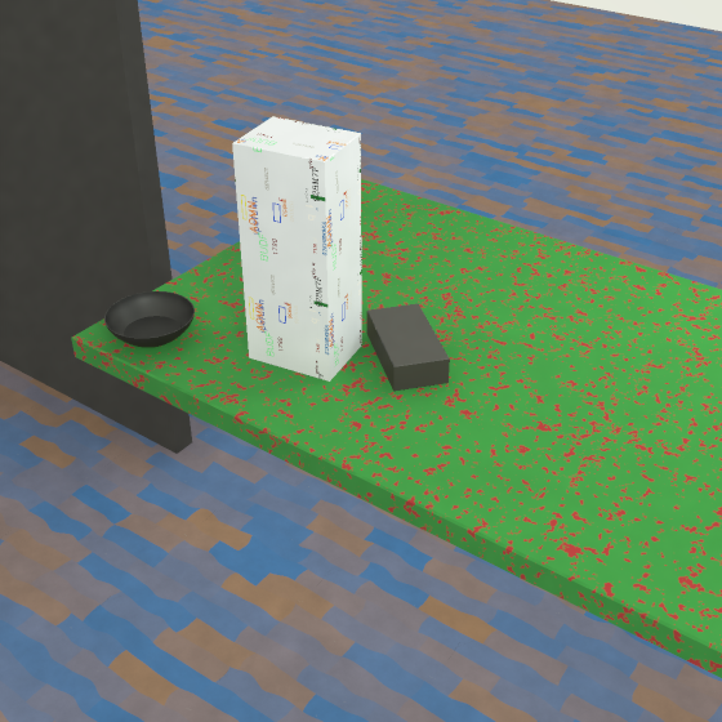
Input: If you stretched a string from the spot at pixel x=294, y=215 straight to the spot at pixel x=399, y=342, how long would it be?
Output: ~18.7 centimetres.
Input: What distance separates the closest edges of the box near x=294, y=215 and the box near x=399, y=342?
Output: ~1.2 centimetres.
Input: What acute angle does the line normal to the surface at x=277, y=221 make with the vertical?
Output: ~90°.
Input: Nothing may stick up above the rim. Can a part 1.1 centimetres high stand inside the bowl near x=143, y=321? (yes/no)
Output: Yes.
